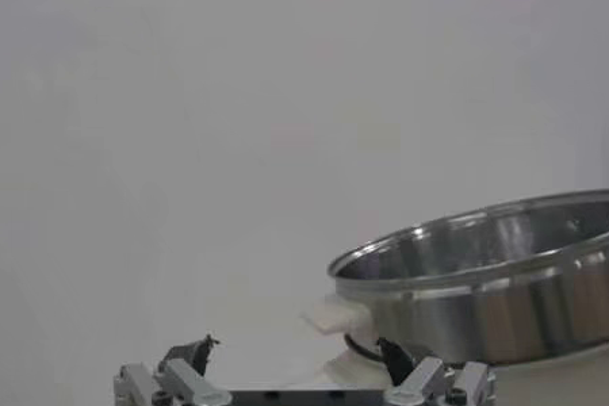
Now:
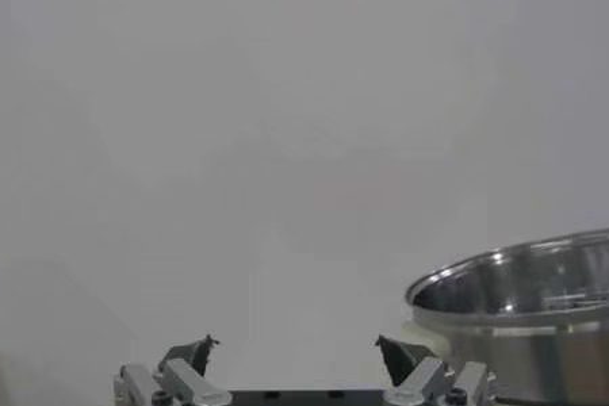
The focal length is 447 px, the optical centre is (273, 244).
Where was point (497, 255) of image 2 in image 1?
[418, 230]
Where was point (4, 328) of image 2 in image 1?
out of view
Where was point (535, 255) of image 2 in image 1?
[452, 228]
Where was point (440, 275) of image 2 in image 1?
[364, 250]
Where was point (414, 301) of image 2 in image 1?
[338, 273]
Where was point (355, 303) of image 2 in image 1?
[282, 286]
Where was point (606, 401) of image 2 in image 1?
[517, 356]
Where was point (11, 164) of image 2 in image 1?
out of view
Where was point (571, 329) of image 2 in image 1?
[485, 287]
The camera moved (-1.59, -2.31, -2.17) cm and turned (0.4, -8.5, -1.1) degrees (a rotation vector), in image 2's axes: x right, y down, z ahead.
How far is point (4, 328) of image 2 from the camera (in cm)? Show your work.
In image 1: out of view, so can't triangulate
Depth by eye ≈ 73.7 cm
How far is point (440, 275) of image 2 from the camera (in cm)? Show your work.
In image 1: (364, 250)
Lens distortion: small
Without the rotation = (364, 250) rotated by (-0.4, 8.5, 1.1) degrees = (436, 256)
Shift in y = 256 - 275 = -19 px
Pixels from centre = 256 - 244 = 12 px
Depth = (focal length · move down - pixels from centre · move ahead) / shift = (447 · (-2.31) - 12 · (-2.17)) / (-19) = (-1032.57 - (-26.04)) / (-19) = -1006.53 / (-19) = 53.0 cm
